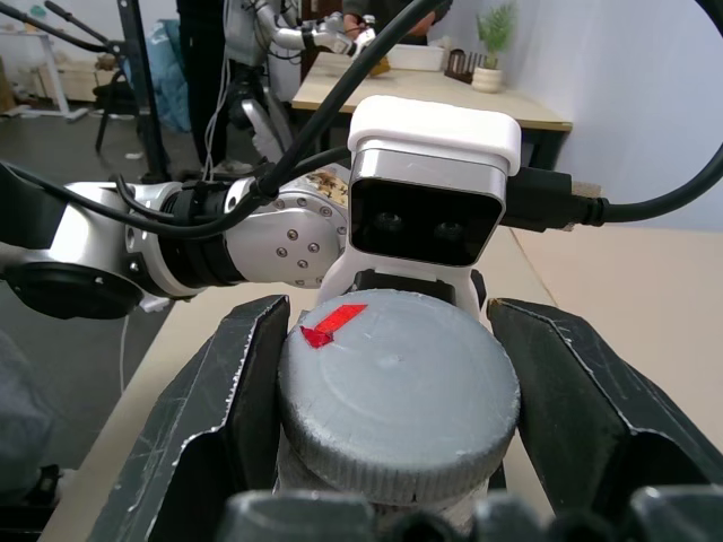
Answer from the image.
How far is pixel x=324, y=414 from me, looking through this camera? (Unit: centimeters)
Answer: 7.4 centimeters.
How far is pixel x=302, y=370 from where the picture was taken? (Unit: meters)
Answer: 0.081 meters.
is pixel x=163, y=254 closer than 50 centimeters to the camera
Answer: Yes.
